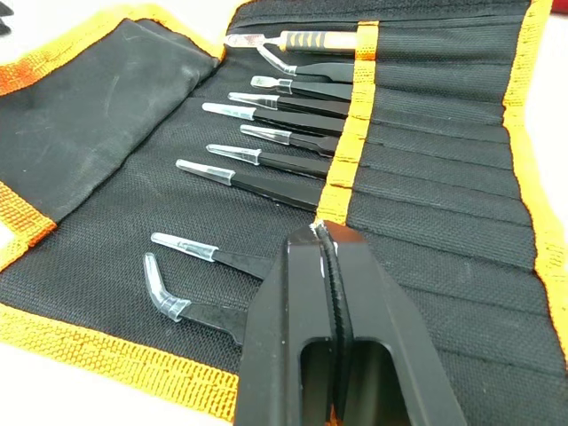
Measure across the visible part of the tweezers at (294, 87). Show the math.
Actual size ≈ 5.0 cm
Endpoints: (251, 83), (351, 93)
Size in pixels = √((351 - 251)² + (93 - 83)²) = 100 px
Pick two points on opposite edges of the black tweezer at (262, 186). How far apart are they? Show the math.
Actual size ≈ 5.6 cm
Endpoints: (176, 165), (318, 200)
Size in pixels = √((318 - 176)² + (200 - 165)²) = 146 px
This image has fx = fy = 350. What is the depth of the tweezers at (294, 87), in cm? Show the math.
Distance from the camera = focal length × actual size / size in pixels = 350 × 5.0 / 100 = 17.5 cm
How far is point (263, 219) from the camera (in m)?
0.119
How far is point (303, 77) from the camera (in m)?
0.175
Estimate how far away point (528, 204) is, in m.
0.116
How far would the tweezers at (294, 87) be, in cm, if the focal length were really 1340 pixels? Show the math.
Distance from the camera = focal length × actual size / size in pixels = 1340 × 5.0 / 100 = 67.0 cm
